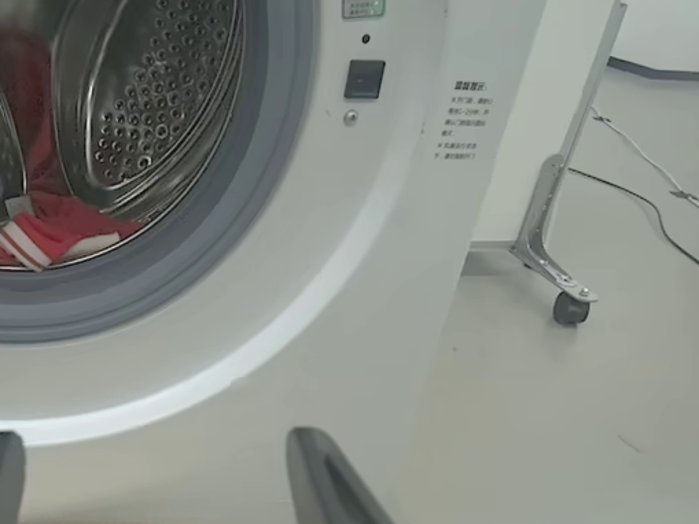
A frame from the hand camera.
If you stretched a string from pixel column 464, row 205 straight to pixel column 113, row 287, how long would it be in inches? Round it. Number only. 9
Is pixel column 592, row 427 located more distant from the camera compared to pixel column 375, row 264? Yes.
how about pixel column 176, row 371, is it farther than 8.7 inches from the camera Yes.
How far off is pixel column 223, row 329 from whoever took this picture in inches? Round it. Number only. 18
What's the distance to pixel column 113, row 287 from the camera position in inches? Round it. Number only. 17
